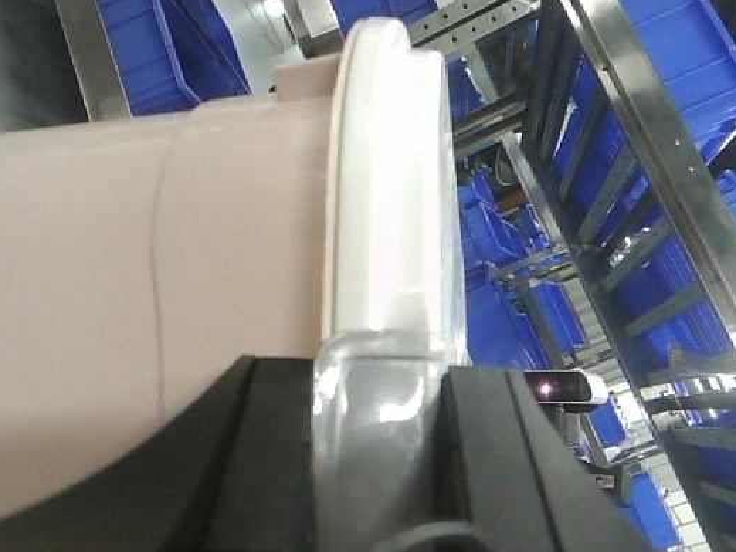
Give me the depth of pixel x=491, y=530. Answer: 7.4 cm
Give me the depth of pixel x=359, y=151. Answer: 11.5 cm
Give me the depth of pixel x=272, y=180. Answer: 13.0 cm
